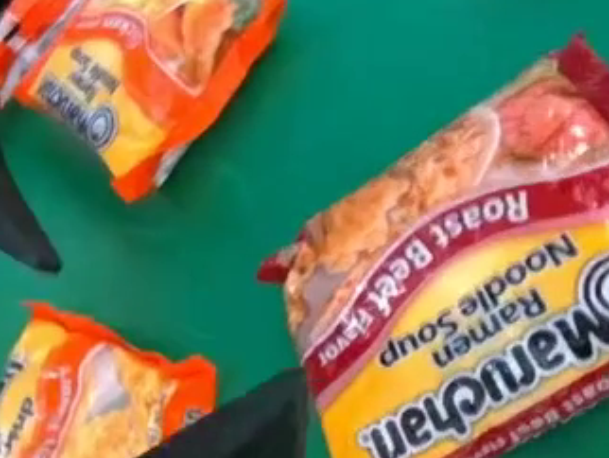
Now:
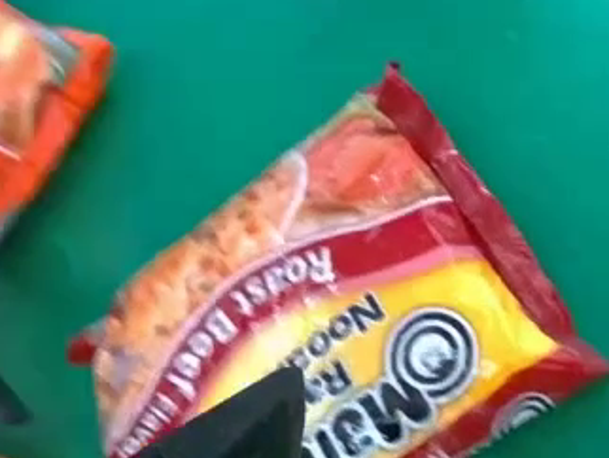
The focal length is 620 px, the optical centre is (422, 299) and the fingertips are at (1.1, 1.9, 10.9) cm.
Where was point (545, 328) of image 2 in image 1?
out of view
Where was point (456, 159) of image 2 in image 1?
out of view
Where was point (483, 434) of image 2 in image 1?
out of view
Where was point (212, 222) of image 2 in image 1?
[407, 163]
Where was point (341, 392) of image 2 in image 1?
[536, 316]
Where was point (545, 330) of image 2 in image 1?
out of view
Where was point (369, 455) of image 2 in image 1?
[561, 369]
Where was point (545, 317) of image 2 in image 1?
out of view
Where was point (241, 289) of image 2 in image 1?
[440, 223]
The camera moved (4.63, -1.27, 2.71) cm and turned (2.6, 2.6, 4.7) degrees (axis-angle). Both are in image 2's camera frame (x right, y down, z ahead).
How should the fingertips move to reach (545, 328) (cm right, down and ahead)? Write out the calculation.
Same point in image 1: out of view, so can't triangulate
Depth ≈ 15.1 cm
Right of the camera = (x - centre x) * depth / focal length = (545 - 422) * 15.1 / 620 = 3.0 cm
Down from the camera = (y - centre y) * depth / focal length = (328 - 299) * 15.1 / 620 = 0.7 cm
Offset = (right, down, depth) - fingertips = (3.0, 0.7, 15.1) - (1.1, 1.9, 10.9) = (1.9, -1.2, 4.2) cm
Between the fingers? no
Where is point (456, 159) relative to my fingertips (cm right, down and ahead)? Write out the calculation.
Same point in image 1: out of view, so can't triangulate
Depth ≈ 17.7 cm
Right of the camera = (x - centre x) * depth / focal length = (456 - 422) * 17.7 / 620 = 1.0 cm
Down from the camera = (y - centre y) * depth / focal length = (159 - 299) * 17.7 / 620 = -4.0 cm
Offset = (right, down, depth) - fingertips = (1.0, -4.0, 17.7) - (1.1, 1.9, 10.9) = (-0.1, -5.9, 6.8) cm
Between the fingers? no
